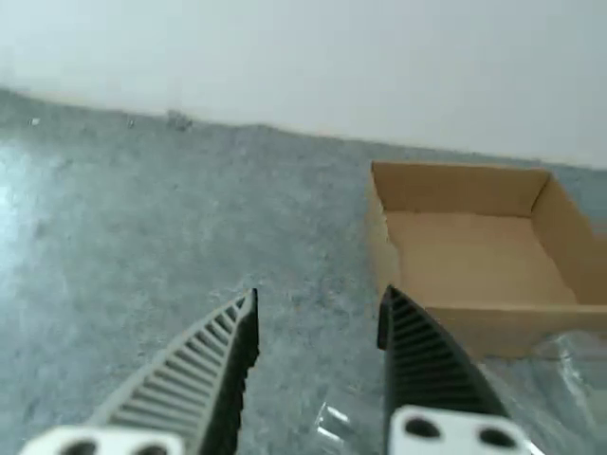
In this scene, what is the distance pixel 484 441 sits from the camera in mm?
74

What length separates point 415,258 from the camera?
1.477 feet

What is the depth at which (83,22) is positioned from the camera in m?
0.558

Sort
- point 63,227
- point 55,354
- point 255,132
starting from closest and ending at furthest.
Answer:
point 55,354 < point 63,227 < point 255,132

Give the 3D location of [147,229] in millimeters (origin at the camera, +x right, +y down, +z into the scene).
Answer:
(-161, -2, 444)

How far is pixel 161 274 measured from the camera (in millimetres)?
401

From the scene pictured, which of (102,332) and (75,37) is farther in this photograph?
(75,37)

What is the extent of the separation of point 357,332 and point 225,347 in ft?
0.910

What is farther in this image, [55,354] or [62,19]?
[62,19]

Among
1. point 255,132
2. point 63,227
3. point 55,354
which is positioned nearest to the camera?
point 55,354

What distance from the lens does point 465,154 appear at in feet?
2.009

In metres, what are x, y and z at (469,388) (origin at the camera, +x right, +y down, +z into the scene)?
(0.034, 0.032, 0.087)

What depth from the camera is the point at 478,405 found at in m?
0.082

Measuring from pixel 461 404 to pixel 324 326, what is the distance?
0.948ft

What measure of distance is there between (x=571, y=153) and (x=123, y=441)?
658 millimetres

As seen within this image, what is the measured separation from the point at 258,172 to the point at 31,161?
0.899ft

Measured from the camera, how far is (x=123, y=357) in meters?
0.334

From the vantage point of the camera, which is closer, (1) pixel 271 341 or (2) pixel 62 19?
(1) pixel 271 341

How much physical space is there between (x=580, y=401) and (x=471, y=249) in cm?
18.1

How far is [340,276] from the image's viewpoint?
1.351ft

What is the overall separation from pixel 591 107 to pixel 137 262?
1.845 ft

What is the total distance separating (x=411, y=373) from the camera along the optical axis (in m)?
0.093

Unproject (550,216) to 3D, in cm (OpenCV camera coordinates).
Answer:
(26.8, -1.6, 46.5)
